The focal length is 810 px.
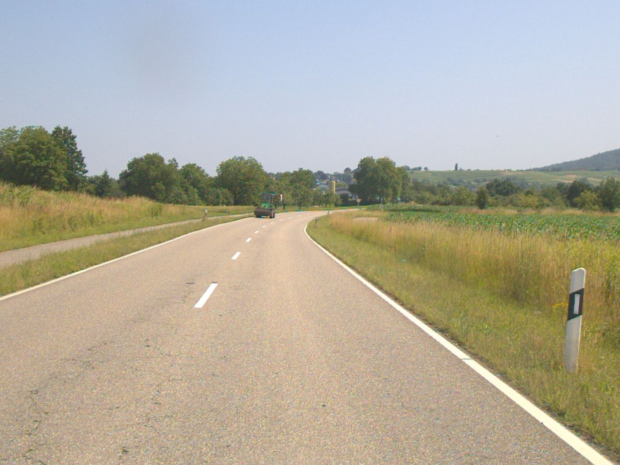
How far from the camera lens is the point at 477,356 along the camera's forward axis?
862 cm

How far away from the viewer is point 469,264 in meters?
17.2

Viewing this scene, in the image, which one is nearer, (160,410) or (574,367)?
(160,410)

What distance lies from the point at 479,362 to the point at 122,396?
3637 mm

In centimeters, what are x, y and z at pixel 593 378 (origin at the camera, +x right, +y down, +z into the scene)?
(247, 121, 712)

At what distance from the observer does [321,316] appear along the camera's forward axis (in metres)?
11.7

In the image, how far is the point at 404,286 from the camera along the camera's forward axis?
595 inches

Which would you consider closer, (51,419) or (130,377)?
(51,419)

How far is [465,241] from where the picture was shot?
18.1 meters

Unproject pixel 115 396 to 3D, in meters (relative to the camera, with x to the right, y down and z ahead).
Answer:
(-1.58, 1.27, 6.59)

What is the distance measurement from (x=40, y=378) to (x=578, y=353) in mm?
4916

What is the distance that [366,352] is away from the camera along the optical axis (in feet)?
28.7

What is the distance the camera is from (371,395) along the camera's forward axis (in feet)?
22.2

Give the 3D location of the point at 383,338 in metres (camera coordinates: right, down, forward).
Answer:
(0.88, 1.22, 9.78)

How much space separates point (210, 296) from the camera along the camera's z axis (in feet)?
45.7

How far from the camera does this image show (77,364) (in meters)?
7.82

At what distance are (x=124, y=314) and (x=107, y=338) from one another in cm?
213

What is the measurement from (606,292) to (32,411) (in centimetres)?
854

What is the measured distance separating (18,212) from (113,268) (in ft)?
56.3

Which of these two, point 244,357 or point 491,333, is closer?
point 244,357

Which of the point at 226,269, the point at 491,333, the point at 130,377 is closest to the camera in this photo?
the point at 130,377

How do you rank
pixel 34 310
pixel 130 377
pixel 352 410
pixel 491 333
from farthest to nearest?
pixel 34 310 > pixel 491 333 > pixel 130 377 > pixel 352 410

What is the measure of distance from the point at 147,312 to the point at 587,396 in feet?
23.1
